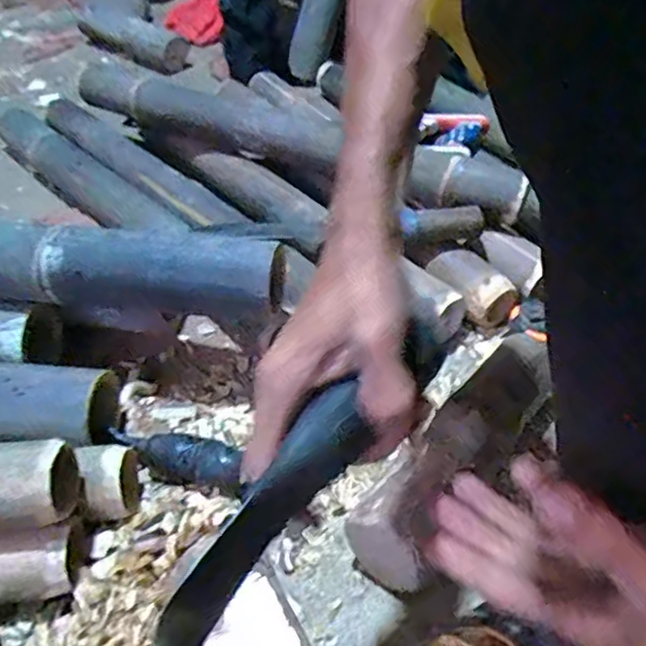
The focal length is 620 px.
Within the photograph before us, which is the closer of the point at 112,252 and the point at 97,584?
the point at 97,584

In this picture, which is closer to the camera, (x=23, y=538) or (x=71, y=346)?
(x=23, y=538)

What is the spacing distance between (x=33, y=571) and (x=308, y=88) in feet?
2.866

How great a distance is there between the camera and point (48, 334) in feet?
1.879

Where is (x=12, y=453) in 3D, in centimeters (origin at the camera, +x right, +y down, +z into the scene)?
(-20.7, 8.7, 41.3)

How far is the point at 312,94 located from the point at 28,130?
0.452 meters

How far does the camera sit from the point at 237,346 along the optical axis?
0.644m

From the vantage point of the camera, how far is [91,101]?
0.949 metres

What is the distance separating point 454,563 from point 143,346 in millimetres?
421

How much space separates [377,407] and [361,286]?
0.052 m

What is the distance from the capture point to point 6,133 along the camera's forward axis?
970mm

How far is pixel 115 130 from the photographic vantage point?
94.2cm

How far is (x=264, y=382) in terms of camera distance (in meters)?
0.268

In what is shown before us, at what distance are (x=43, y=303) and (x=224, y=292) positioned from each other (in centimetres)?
17.5

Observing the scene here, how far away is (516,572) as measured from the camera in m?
0.291

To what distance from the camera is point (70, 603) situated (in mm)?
427

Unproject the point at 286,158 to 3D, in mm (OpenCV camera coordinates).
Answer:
(-49, -218, 820)

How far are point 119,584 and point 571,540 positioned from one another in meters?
0.330

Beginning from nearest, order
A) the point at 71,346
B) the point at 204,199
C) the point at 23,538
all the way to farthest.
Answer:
1. the point at 23,538
2. the point at 71,346
3. the point at 204,199

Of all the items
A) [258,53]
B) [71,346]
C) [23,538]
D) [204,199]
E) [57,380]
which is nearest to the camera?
[23,538]

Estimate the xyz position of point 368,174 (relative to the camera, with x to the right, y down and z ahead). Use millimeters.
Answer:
(22, -71, 295)

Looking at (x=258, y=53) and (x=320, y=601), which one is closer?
(x=320, y=601)

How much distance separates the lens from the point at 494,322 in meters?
0.666
